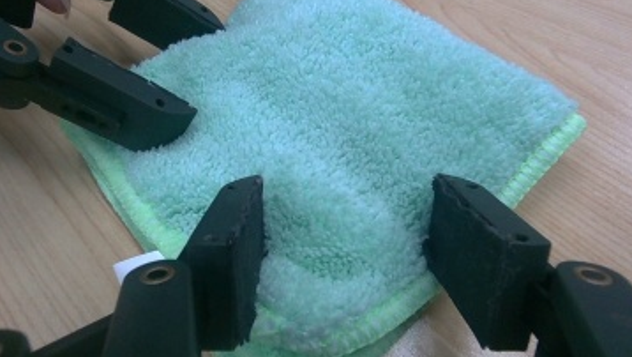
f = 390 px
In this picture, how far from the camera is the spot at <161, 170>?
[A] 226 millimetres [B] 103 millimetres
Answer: B
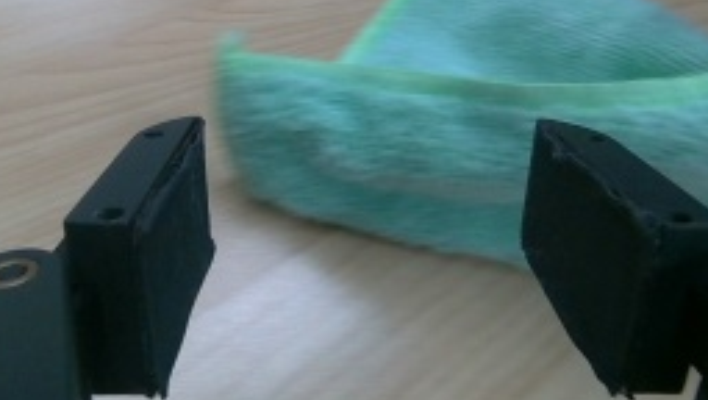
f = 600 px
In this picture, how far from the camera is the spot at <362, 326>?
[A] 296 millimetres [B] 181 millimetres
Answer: B
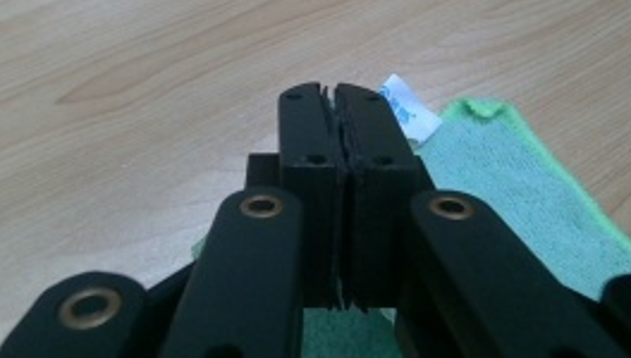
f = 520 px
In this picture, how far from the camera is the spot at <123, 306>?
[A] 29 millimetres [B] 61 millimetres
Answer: B
